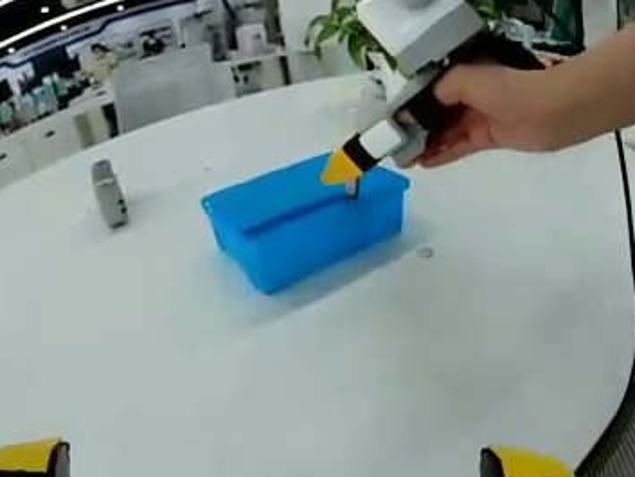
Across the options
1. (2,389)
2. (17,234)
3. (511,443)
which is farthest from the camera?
(17,234)

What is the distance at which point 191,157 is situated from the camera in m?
0.650

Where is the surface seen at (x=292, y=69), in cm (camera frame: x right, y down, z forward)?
(-22.8, -177.2, 369.0)

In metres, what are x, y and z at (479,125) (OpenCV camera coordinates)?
(0.120, -0.084, 0.254)

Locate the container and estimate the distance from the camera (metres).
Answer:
[303, 227], 0.293 metres

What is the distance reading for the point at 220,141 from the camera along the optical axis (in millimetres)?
714

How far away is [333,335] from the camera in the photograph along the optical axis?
0.866 feet

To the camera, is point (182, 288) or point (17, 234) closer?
point (182, 288)

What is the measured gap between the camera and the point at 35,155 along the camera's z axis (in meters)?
1.995

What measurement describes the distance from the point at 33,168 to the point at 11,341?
2429 mm

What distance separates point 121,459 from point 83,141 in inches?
106.15

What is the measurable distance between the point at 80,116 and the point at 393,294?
9.199ft

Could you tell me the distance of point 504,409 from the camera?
0.637 ft

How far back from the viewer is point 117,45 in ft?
13.928

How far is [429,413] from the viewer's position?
0.202 metres

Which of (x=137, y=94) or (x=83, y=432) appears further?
(x=137, y=94)

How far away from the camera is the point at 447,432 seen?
7.41 inches

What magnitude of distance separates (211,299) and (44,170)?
2.871ft
